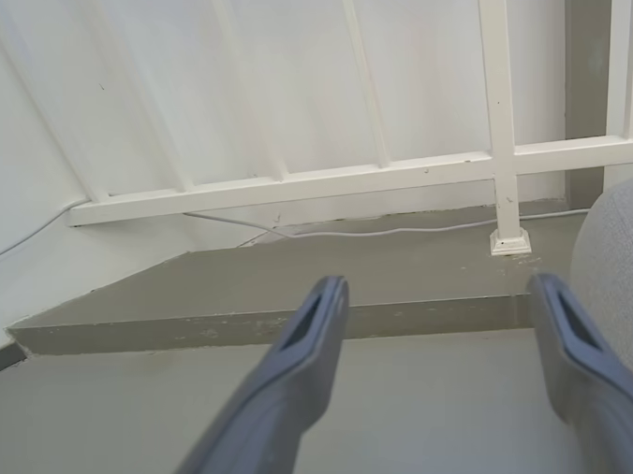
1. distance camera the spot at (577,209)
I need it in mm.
886
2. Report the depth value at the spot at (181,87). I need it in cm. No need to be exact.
110
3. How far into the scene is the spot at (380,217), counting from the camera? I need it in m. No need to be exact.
1.06
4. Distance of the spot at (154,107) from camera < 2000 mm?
Yes.
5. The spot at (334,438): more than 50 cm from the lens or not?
Yes.
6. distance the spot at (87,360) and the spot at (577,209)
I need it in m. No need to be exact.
1.05
